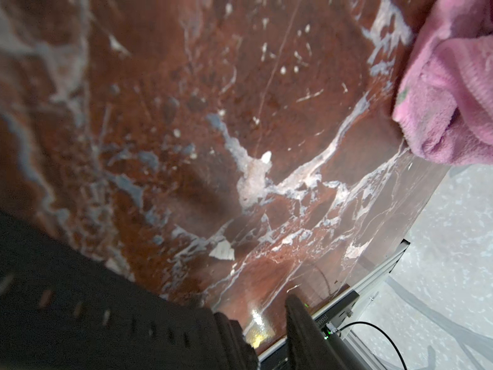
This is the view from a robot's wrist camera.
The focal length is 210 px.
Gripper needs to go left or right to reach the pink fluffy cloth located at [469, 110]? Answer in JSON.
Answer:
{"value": "right"}
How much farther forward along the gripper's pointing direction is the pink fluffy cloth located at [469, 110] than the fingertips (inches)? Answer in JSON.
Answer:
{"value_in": 2.0}
